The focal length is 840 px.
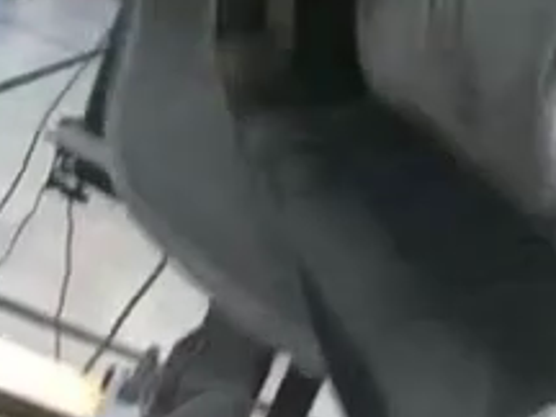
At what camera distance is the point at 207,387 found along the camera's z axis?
0.71 m

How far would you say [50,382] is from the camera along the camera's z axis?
87.5 centimetres

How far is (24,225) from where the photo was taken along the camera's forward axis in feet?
10.43

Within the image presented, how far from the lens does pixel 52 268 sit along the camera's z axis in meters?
2.95

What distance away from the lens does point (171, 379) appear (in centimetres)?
71.9

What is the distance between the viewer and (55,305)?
273.7cm

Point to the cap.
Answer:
(384, 111)
